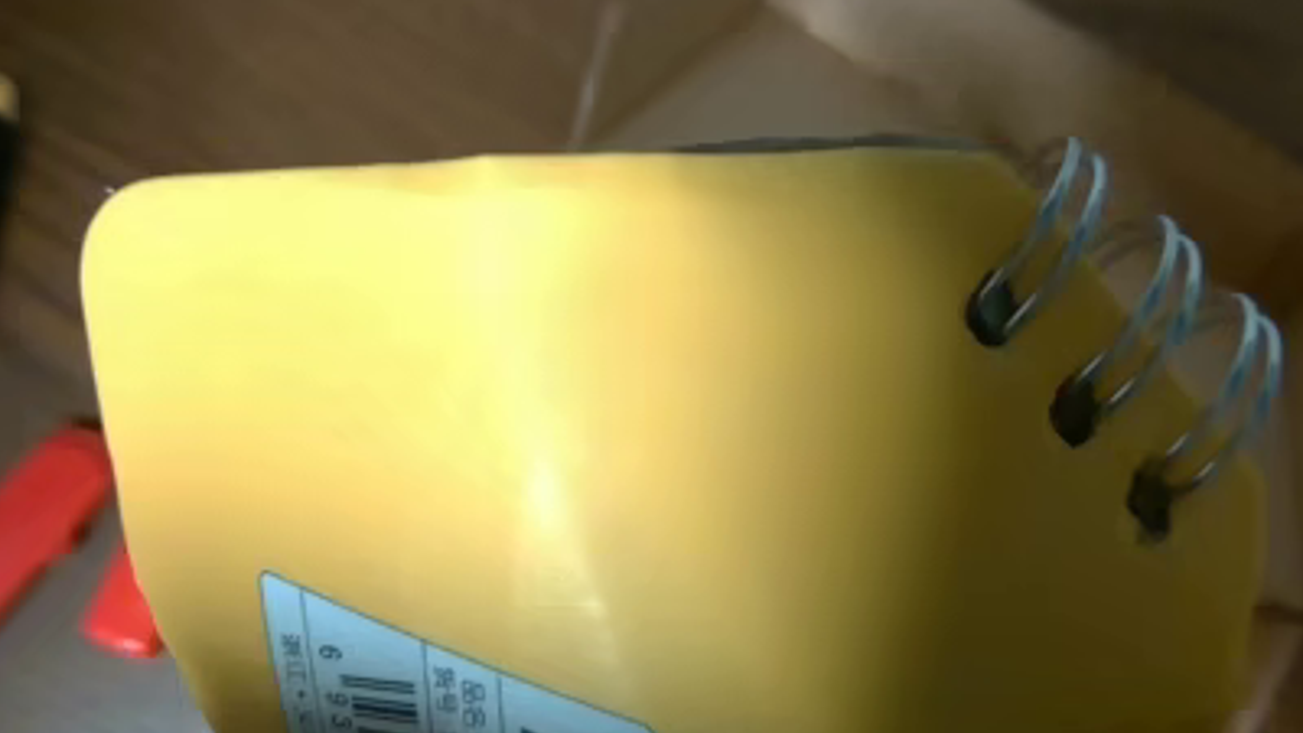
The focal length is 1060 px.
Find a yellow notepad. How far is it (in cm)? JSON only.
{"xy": [708, 659], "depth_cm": 6.2}
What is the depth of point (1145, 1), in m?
0.353
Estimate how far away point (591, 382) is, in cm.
6.1
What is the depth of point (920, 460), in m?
0.064
